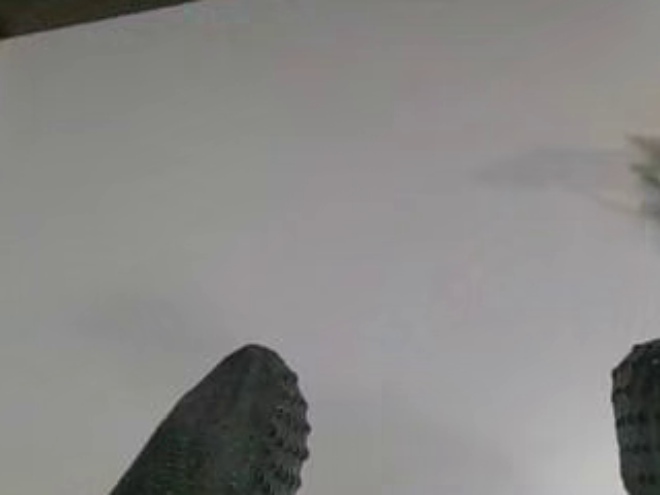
**Can you tell how far the spot at pixel <188, 432> is from the camera, in meters? Roughly is fine. Number only.**
0.08

**Depth ordering question: the spot at pixel <161, 460> in front of the spot at pixel <630, 392> relative to the camera? Yes or no?**
Yes.

**What's the front-to-back distance from the spot at pixel <227, 456> to the spot at pixel <574, 196>, relative to the camera, in meters? Roughly is fine. Number only.**
0.29

**Between the spot at pixel <188, 432> and the spot at pixel <630, 392>, what's the distance, in meters? Roughly is fine. Number only.**
0.05

